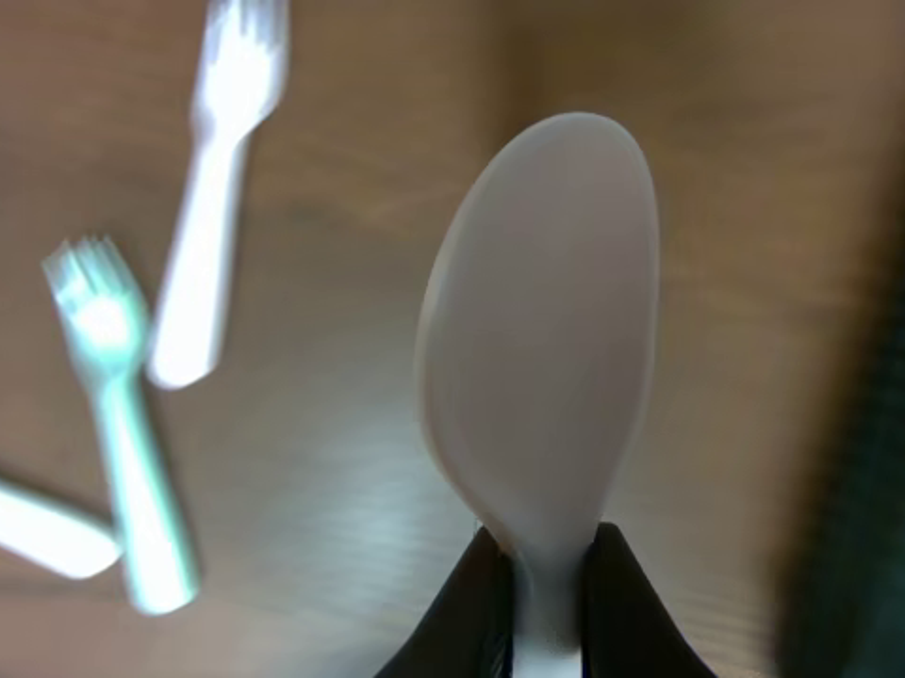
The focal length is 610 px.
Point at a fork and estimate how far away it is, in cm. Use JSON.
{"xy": [95, 292], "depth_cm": 26.0}
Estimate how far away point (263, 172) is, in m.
0.262
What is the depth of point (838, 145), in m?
0.281
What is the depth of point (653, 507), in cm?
29.2
